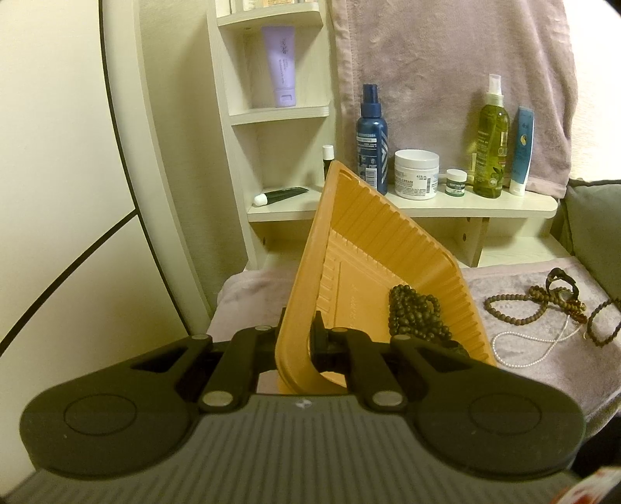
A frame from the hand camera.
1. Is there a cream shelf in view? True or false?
true
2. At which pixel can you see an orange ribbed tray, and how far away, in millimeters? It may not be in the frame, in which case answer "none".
x=373, y=240, 337mm
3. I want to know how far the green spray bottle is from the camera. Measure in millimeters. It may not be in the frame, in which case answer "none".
323mm
